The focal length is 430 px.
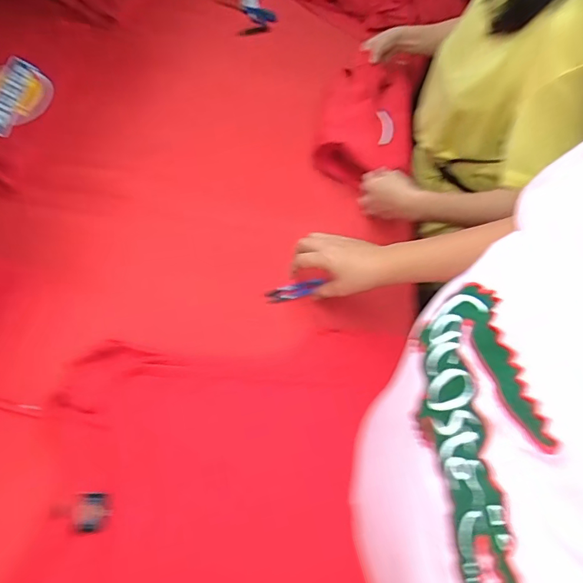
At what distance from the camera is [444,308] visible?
315 mm

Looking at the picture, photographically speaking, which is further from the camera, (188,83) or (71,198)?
(188,83)

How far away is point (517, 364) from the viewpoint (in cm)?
23.2

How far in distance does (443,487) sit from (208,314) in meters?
0.473

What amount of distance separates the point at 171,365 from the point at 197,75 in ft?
2.622

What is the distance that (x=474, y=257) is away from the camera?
1.803ft

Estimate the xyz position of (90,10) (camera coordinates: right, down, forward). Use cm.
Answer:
(-47.8, -67.0, 103.2)

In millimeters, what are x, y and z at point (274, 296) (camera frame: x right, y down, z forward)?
(-28, 8, 693)

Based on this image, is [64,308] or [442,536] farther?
[64,308]

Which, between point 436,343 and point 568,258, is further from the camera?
point 436,343

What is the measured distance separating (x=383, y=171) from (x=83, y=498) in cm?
67.5

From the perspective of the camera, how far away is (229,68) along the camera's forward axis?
3.636ft

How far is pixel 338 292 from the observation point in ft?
2.052

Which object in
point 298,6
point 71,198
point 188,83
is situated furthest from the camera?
point 298,6

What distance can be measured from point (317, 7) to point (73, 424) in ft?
4.085

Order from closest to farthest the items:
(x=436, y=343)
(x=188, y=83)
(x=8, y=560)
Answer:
(x=436, y=343) → (x=8, y=560) → (x=188, y=83)

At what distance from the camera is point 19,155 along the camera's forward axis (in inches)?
29.96

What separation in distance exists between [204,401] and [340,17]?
118.6cm

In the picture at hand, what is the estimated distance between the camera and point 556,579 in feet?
0.625

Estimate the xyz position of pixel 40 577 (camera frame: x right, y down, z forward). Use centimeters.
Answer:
(-26.1, 29.8, 45.1)

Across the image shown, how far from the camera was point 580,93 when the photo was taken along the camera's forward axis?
1.887 ft

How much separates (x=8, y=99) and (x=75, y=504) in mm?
770

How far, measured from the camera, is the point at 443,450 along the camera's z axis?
267mm
